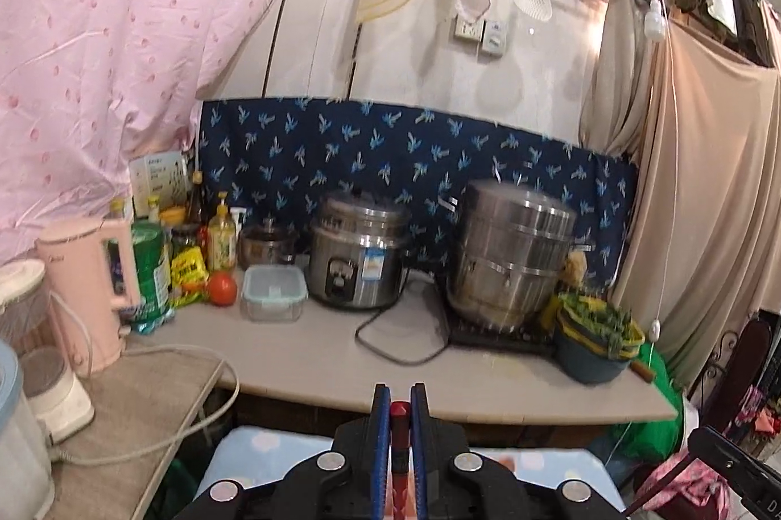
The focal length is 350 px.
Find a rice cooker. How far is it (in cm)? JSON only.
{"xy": [356, 261], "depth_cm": 77.9}
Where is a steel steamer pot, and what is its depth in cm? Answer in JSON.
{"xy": [513, 252], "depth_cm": 69.5}
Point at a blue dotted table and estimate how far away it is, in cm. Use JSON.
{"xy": [263, 457], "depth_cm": 47.1}
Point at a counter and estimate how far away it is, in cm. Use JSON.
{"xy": [314, 354], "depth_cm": 67.2}
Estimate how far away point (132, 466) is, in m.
0.313
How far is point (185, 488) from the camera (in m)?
0.530
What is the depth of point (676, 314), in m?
1.025
